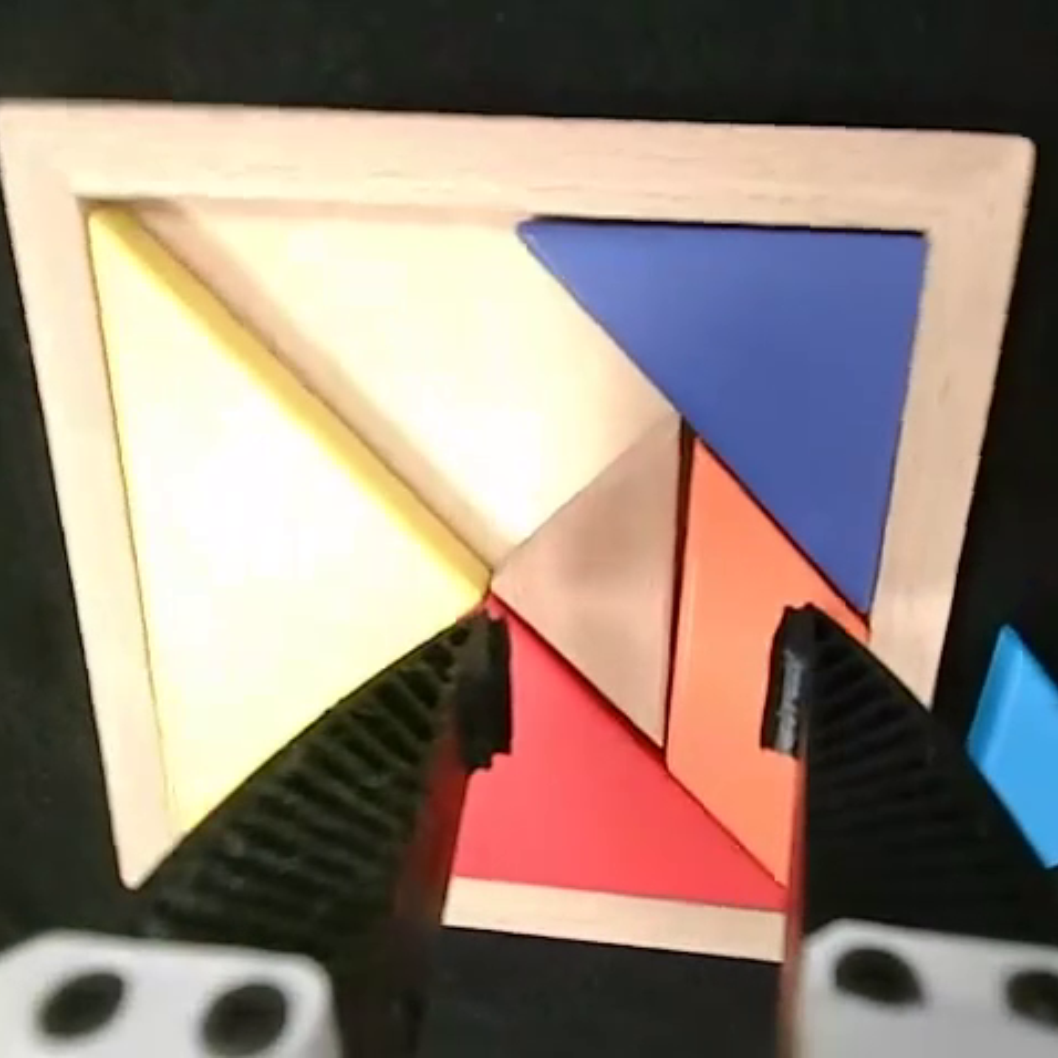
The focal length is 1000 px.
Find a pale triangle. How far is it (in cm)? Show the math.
Position in the image: (589, 581)
Opposite edges: (502, 566), (675, 578)
Span in the image = sqrt((675 - 502)^2 + (578 - 566)^2) = 173 px
Physical span: about 2.5 cm
Distance = focal length * physical span / span in the image = 1000 * 2.5 / 173 = 14.5 cm
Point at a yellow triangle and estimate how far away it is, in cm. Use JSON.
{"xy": [295, 569], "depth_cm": 14.9}
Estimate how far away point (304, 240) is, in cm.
13.3
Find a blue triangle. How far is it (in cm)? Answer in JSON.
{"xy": [1048, 769], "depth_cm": 14.8}
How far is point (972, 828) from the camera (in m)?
0.094
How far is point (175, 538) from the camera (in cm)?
14.8
